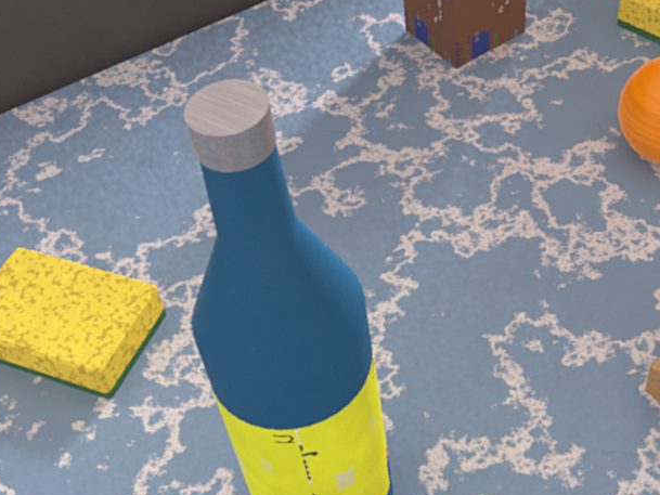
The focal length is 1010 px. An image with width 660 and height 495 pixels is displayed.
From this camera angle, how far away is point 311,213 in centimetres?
73.0

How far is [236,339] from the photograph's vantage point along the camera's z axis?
0.405 m

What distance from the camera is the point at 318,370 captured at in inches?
16.19

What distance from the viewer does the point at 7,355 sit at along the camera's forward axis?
65.6 cm

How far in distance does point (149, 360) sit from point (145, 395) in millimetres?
28

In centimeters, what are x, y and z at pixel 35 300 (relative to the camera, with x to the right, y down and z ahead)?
(-19.4, 3.5, 66.4)

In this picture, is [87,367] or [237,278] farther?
[87,367]

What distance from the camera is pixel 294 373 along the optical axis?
40.8cm

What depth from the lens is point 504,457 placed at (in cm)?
58.2

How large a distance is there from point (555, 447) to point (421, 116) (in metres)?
0.305

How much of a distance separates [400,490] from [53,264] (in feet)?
0.926

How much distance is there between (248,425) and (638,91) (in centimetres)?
39.3

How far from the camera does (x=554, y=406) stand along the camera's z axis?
601 mm

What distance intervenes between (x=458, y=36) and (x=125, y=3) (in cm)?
28.7

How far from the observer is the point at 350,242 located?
27.86 inches

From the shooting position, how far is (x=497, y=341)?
2.088 feet

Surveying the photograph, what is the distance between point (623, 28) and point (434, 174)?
225mm

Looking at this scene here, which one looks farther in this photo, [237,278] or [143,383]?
[143,383]

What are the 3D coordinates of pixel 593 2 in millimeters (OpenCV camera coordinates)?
(224, -208, 857)

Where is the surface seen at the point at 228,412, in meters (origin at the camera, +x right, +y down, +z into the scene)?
(-0.045, 0.073, 0.446)
